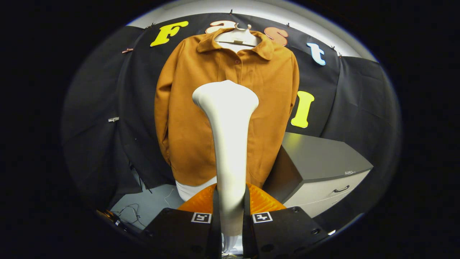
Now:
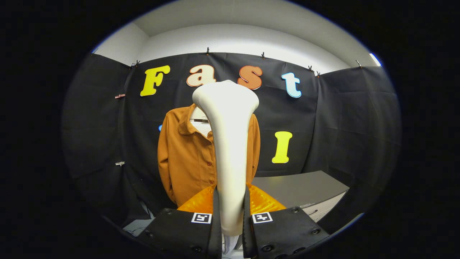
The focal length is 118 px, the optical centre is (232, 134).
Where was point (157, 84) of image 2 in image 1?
[171, 34]
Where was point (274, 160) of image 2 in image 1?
[293, 122]
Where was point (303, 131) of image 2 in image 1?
[325, 98]
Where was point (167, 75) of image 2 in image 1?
[184, 27]
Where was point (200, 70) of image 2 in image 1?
[222, 24]
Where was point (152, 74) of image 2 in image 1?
[167, 29]
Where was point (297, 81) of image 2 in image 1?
[322, 52]
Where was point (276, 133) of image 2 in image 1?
[299, 92]
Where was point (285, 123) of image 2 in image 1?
[308, 85]
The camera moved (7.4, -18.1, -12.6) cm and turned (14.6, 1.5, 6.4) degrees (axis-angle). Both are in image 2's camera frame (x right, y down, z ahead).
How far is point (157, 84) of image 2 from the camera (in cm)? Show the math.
In image 1: (171, 34)
Lens distortion: too large to triangulate
Estimated depth ≈ 74.3 cm
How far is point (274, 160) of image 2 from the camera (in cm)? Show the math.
In image 1: (293, 122)
Lens distortion: too large to triangulate
Estimated depth ≈ 92.4 cm
